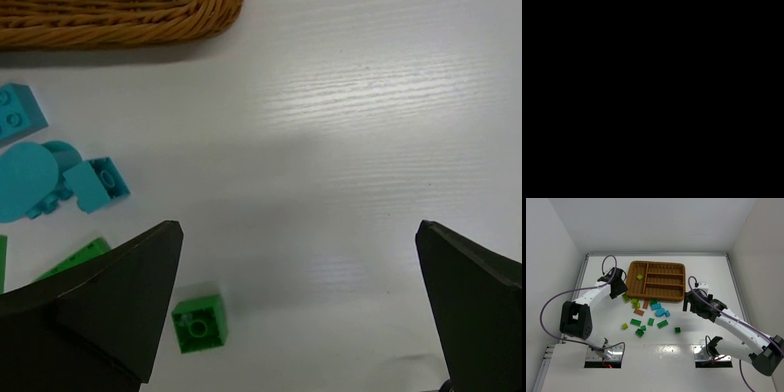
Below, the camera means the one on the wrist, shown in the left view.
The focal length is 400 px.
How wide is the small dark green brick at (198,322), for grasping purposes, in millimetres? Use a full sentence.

The breadth of the small dark green brick at (198,322) is about 36 millimeters.

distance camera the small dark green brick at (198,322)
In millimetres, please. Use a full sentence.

The estimated depth of the small dark green brick at (198,322) from the camera is 282 millimeters.

